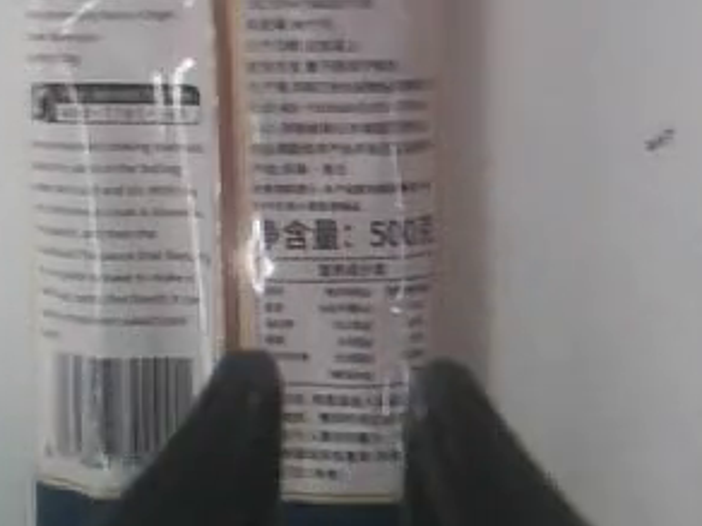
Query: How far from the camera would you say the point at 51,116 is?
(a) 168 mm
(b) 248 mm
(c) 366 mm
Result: b
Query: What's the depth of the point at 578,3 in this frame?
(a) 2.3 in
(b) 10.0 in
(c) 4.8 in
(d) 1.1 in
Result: b
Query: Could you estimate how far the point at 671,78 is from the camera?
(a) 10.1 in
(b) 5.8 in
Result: a
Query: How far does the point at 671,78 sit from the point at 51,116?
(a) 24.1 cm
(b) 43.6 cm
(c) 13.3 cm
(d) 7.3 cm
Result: c
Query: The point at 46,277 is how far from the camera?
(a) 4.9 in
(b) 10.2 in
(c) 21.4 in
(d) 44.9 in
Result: b
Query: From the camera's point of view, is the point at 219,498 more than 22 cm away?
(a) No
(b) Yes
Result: a
